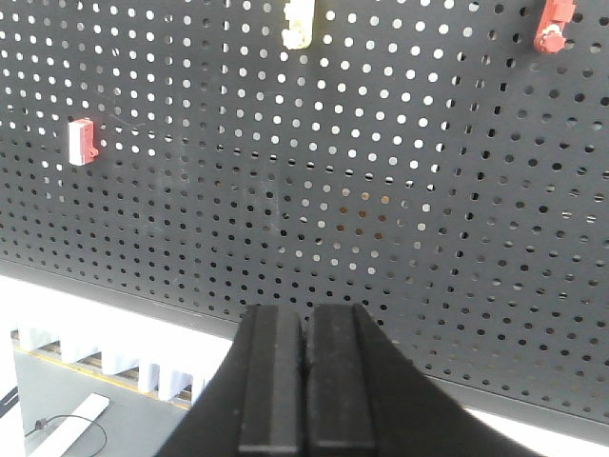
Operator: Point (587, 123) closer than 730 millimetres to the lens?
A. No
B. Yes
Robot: B.
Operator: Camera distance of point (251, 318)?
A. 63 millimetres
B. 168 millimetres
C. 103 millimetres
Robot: C.
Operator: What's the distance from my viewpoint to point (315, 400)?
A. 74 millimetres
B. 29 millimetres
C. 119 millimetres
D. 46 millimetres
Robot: A.
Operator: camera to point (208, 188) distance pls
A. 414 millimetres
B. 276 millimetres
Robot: A.
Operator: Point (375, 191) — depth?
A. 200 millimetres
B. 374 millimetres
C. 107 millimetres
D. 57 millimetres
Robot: B.
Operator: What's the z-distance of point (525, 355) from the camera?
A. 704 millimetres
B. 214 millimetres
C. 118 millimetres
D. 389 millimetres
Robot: D.
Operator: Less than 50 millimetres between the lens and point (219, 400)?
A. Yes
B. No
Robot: B.
